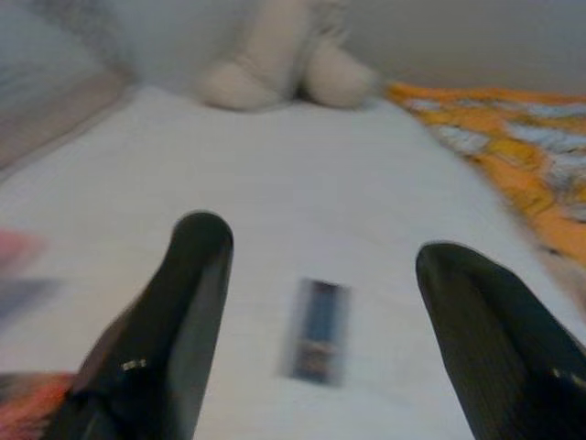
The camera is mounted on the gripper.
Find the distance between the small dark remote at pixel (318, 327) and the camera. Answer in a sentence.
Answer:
Seen from the camera, the small dark remote at pixel (318, 327) lies at a depth of 360 mm.
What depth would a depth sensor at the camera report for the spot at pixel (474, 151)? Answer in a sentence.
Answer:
From the viewpoint of this photo, the spot at pixel (474, 151) is 741 mm away.
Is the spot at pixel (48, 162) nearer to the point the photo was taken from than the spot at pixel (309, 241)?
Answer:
Nope
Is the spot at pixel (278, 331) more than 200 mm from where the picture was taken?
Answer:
Yep
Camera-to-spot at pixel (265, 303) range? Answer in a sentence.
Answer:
Along the camera's viewing axis, the spot at pixel (265, 303) is 382 mm out.
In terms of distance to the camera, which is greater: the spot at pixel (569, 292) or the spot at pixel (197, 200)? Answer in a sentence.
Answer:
Of the two, the spot at pixel (569, 292) and the spot at pixel (197, 200), the farther is the spot at pixel (197, 200).
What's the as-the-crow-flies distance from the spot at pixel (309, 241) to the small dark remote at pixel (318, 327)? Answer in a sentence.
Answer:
The distance of the spot at pixel (309, 241) from the small dark remote at pixel (318, 327) is about 142 mm.
